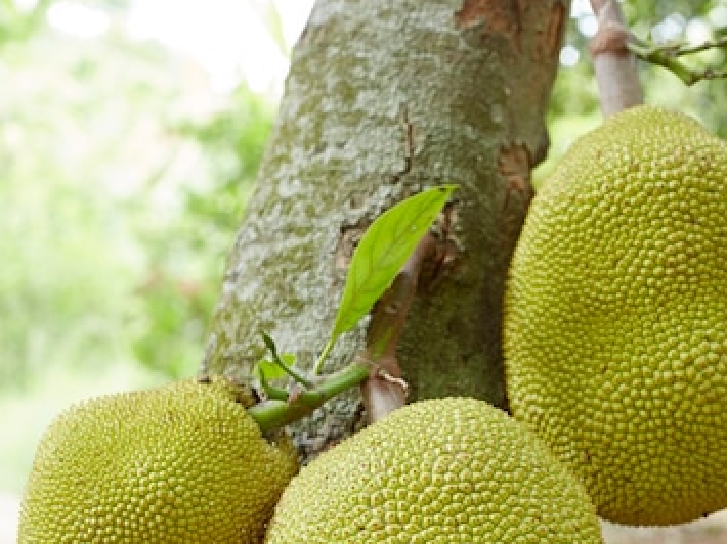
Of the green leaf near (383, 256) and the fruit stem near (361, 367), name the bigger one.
the fruit stem

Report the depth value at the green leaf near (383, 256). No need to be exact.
4 ft

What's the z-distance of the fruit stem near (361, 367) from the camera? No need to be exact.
5 ft

